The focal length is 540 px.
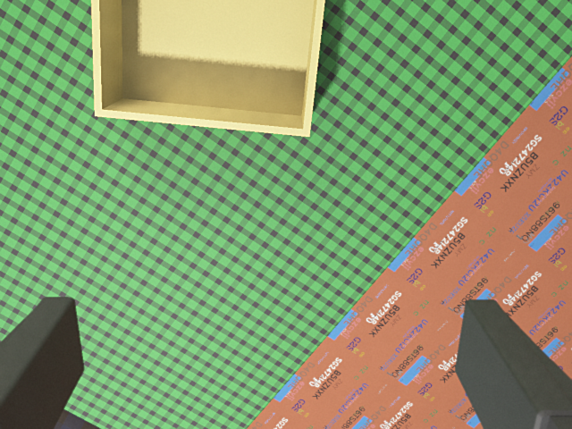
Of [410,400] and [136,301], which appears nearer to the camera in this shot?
[136,301]

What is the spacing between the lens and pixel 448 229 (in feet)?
4.655

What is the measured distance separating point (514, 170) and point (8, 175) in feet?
4.041

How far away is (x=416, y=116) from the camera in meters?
0.401

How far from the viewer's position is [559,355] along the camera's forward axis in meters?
1.555

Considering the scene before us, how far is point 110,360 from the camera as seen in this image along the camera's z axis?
1.571 ft

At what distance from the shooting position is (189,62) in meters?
0.385

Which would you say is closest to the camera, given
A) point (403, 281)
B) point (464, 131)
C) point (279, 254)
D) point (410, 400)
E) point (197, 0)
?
point (197, 0)

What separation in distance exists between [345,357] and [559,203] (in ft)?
2.338

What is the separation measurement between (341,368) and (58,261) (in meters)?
1.254

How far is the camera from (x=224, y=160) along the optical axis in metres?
0.413

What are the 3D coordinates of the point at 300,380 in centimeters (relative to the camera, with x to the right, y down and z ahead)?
(4.3, 48.8, 159.2)

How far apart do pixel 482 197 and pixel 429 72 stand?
1076 mm

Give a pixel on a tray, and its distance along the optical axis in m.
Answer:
(208, 63), 0.385 m

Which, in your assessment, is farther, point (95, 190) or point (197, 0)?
point (95, 190)

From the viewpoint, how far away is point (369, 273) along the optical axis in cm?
44.7

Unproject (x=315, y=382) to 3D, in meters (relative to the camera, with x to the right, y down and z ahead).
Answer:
(0.086, 0.494, 1.594)

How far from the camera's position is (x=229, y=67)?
1.267 ft
